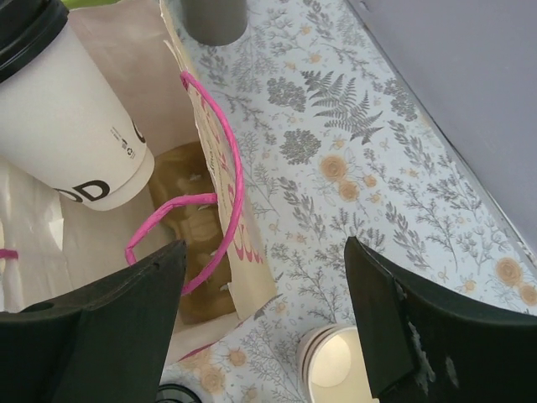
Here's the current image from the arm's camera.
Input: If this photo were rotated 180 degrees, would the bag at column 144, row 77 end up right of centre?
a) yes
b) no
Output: a)
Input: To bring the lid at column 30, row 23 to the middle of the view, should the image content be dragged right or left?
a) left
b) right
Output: b)
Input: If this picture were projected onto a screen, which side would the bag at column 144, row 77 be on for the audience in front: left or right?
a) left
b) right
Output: a)
